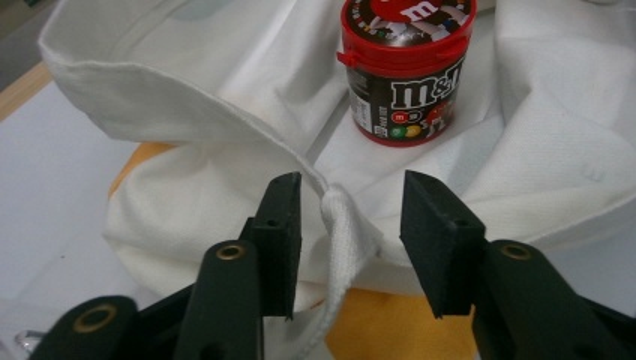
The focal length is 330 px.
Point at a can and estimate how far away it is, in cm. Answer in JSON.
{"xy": [405, 35], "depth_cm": 14.4}
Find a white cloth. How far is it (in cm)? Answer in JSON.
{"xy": [210, 77], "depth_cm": 19.2}
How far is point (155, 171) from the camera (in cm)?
14.4
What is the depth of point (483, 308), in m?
0.07
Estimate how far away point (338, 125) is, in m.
0.22
